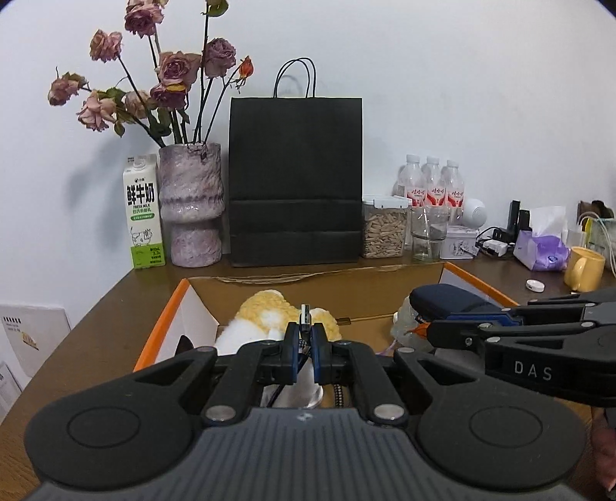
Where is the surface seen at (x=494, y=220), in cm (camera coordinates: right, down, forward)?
(57.1, -11.5, 73.4)

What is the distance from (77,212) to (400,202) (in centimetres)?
78.8

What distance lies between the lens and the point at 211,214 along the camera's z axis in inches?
20.30

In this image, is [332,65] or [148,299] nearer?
[148,299]

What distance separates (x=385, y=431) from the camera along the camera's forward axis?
52 mm

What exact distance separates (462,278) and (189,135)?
50.3 cm

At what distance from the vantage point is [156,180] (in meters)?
0.504

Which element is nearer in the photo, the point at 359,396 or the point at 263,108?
the point at 359,396

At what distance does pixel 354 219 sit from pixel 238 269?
24.3cm

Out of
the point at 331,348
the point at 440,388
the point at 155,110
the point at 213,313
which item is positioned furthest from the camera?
the point at 155,110

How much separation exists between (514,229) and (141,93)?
1.037 m

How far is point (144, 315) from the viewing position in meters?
0.356

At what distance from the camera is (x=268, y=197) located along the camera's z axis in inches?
20.65

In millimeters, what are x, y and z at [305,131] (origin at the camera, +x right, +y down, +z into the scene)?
(-1, -233, 497)

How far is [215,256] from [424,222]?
444 millimetres

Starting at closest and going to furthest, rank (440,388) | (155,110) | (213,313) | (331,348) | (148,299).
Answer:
(440,388) → (331,348) → (213,313) → (148,299) → (155,110)

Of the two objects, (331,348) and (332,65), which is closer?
(331,348)

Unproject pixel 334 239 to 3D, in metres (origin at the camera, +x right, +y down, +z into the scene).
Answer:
(0.055, -0.036, 0.557)

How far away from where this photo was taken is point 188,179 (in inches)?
18.76

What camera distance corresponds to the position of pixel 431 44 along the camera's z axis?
552mm

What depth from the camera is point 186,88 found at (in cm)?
37.9

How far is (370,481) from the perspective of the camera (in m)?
0.038

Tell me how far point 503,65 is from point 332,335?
946 mm
